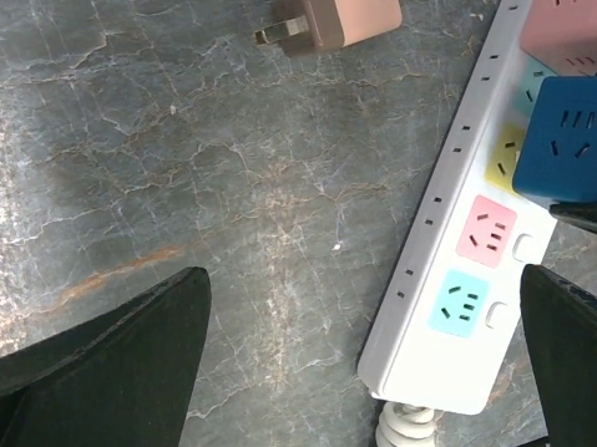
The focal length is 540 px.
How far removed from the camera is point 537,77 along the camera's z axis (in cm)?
27.4

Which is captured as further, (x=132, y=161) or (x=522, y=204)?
(x=522, y=204)

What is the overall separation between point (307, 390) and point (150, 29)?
19.7 cm

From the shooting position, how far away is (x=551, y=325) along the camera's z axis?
11.5cm

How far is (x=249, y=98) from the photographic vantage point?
10.04 inches

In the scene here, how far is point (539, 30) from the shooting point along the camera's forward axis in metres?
0.252

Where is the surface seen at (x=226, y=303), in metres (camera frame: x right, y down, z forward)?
(-0.034, 0.039, 0.272)

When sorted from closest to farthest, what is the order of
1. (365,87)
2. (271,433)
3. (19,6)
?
(19,6), (365,87), (271,433)

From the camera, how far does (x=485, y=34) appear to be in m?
0.292

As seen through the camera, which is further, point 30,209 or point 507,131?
point 507,131

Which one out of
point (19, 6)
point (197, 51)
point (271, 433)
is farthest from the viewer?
point (271, 433)

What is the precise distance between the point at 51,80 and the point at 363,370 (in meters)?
0.204

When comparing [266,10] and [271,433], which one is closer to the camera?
[266,10]

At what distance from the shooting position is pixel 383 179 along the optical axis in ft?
0.946

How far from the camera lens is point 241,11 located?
24.6 cm

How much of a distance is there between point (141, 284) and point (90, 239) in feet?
0.098

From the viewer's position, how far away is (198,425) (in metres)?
0.280

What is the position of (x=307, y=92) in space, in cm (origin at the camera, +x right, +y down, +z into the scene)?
(0.5, -6.4, 26.4)

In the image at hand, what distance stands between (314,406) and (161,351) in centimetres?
20.2

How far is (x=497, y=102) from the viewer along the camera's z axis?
269mm

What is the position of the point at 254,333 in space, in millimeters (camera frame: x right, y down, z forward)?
(-21, 56, 281)

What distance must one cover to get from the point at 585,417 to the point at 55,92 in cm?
21.9

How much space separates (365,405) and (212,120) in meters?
0.183
